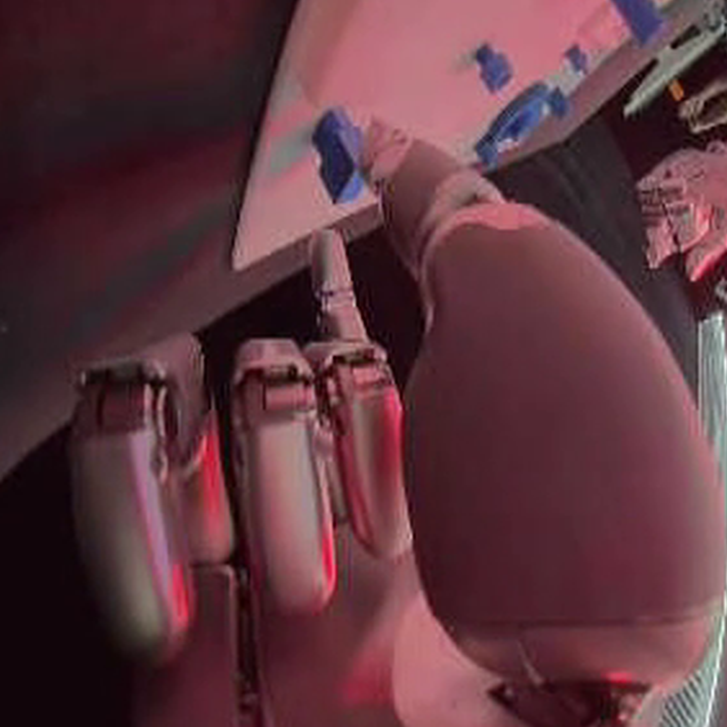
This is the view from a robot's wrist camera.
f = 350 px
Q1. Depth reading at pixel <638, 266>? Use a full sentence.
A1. Along the camera's viewing axis, pixel <638, 266> is 144.5 cm out.

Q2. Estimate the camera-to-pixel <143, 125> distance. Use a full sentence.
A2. The depth of pixel <143, 125> is 7.9 cm.

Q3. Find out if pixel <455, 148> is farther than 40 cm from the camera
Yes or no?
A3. no

